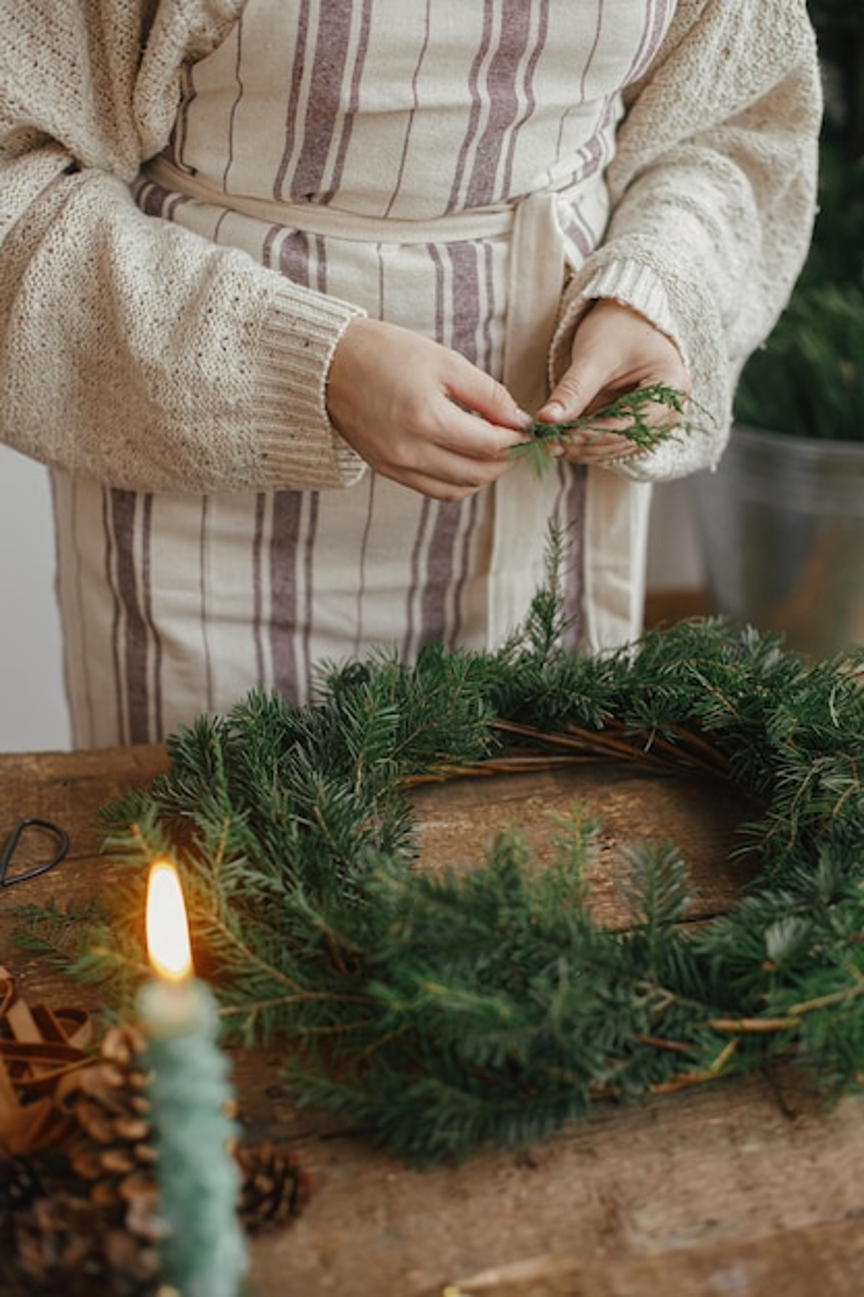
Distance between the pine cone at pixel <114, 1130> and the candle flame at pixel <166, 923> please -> It comes to 7.9 cm.
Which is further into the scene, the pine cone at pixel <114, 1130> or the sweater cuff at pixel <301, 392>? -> The sweater cuff, I'd say.
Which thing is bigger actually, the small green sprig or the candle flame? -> Going with the small green sprig.
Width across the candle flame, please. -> Probably around 1.5 cm.
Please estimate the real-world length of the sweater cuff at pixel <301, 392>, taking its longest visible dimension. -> It's 10.3 cm long.
